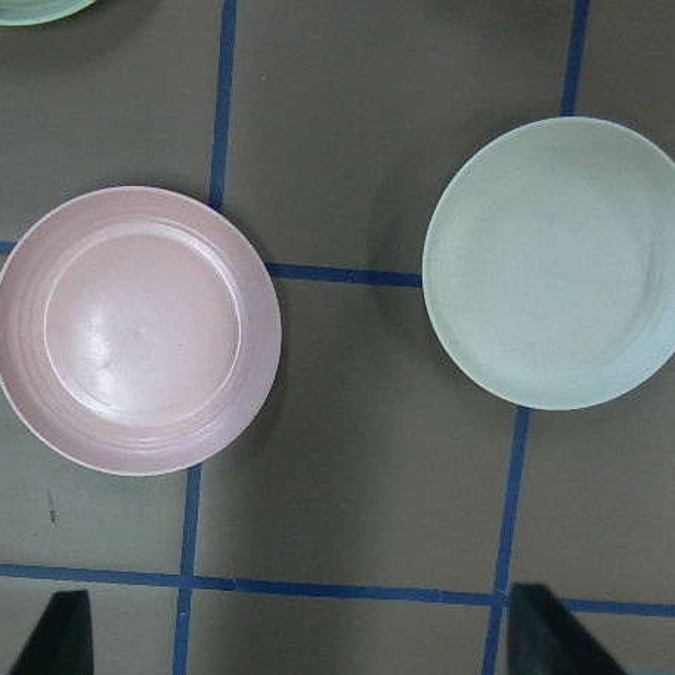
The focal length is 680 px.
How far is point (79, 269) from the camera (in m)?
0.49
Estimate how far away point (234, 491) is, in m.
0.52
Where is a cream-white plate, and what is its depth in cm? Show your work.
Position in the image: (563, 263)
Opposite edges: (564, 117), (564, 409)
Apparent span = 409 - 117 = 292 px
Actual span: about 20.3 cm
Depth = focal length * actual span / apparent span = 680 * 20.3 / 292 = 47.3 cm
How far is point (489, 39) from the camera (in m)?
0.48
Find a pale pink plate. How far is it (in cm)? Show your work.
Position in the image: (136, 328)
Opposite edges: (135, 186), (135, 476)
Apparent span = 476 - 186 = 290 px
Actual span: about 20.4 cm
Depth = focal length * actual span / apparent span = 680 * 20.4 / 290 = 47.8 cm
